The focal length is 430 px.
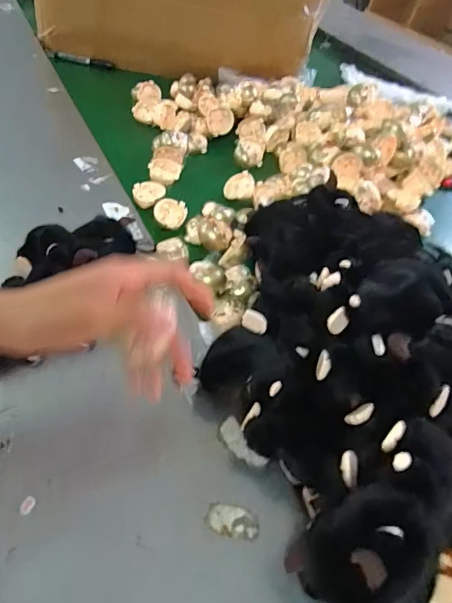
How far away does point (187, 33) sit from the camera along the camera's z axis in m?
0.836

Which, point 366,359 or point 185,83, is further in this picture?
point 185,83

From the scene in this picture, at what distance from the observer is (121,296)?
0.997 feet

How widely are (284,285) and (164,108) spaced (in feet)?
1.484

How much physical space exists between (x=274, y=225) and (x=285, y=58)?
0.527m

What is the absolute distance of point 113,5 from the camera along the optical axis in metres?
0.787

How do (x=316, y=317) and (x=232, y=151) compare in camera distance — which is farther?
(x=232, y=151)

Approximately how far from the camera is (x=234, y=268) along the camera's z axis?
57.2 centimetres

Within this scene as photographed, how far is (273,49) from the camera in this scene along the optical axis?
859 mm

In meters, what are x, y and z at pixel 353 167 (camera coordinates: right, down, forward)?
(0.196, -0.214, 0.678)

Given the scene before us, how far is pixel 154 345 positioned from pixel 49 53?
0.861 metres

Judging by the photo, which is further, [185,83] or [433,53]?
[433,53]

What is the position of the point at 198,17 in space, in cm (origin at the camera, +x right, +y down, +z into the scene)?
(-5.4, -59.5, 81.1)

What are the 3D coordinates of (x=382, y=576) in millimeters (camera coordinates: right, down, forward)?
(97, 170, 340)

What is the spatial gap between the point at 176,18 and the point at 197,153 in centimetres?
34.7

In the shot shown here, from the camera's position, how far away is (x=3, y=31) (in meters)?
0.834

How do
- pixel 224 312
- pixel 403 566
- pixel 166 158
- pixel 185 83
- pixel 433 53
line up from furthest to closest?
1. pixel 433 53
2. pixel 185 83
3. pixel 166 158
4. pixel 224 312
5. pixel 403 566

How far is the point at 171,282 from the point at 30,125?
0.601m

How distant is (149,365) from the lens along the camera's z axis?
0.327 meters

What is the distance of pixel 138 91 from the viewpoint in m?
0.799

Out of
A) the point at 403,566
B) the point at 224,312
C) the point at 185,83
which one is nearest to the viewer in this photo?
the point at 403,566

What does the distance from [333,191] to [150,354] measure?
1.165 ft

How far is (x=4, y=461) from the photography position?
38.4 centimetres
